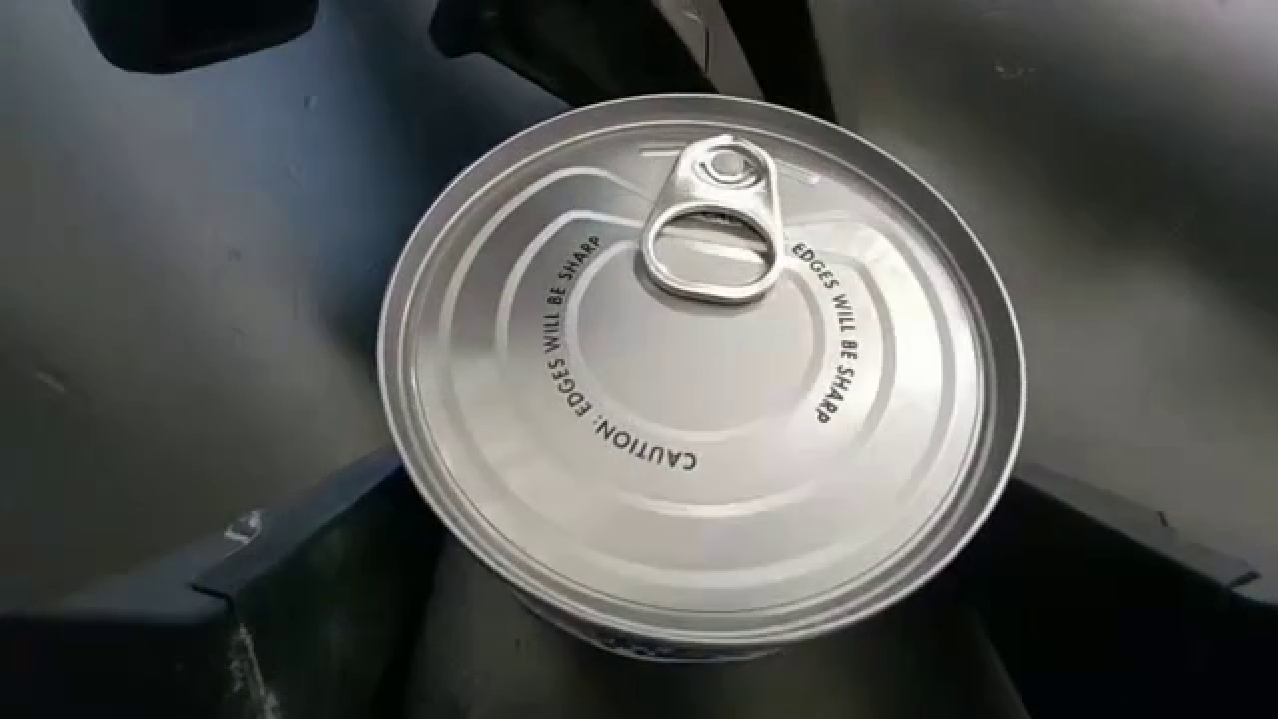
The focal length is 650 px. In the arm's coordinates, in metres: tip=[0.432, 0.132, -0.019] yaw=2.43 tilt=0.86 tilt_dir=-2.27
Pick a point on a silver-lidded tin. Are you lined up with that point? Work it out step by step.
Silver-lidded tin: at (707, 416)
Where the gripper would land, going straight down: (702, 470)
Error right in the image ≈ -0.002 m
Error up in the image ≈ -0.003 m
Image right, in the arm's axes = (cos(yaw), sin(yaw)) = (cos(2.43), sin(2.43)) = (-0.757, 0.653)
Image up, in the arm's axes = (-sin(yaw), cos(yaw)) = (-0.653, -0.757)
Move = error right * image right + error up * image up = -0.002 * (-0.757, 0.653) + (-0.003) * (-0.653, -0.757) = (0.003, 0.001) m
New position = tip + move = (0.432, 0.132) + (0.003, 0.001) = (0.435, 0.133) m
Distance to move = sqrt(0.003^2 + 0.001^2) = 0.003 m
Lined up (within 0.02 m)? 0.003 < 0.02, so yes
